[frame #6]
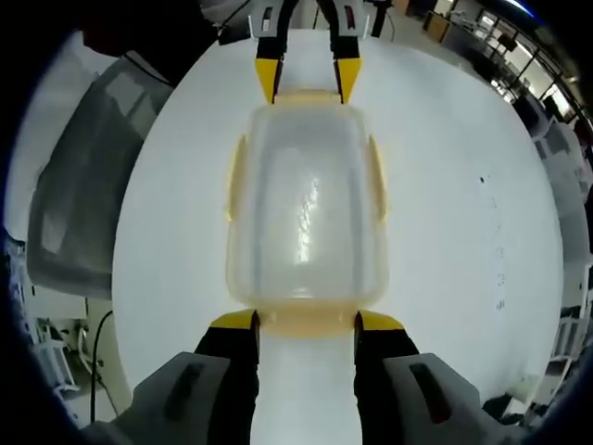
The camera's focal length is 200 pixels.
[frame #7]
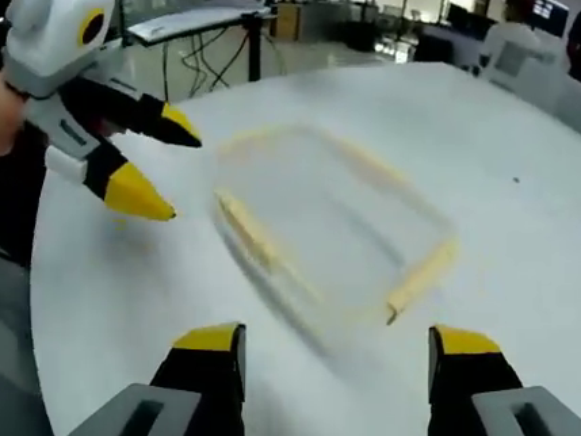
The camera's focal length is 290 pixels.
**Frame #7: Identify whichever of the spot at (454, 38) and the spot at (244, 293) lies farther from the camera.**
the spot at (454, 38)

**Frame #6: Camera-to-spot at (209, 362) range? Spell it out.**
five centimetres

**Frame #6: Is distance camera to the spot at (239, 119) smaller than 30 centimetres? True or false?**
true

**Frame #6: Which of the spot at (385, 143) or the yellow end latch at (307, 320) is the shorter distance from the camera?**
the yellow end latch at (307, 320)

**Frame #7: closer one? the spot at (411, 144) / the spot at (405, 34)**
the spot at (411, 144)

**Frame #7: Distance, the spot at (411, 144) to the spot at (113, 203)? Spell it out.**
thirty-seven centimetres

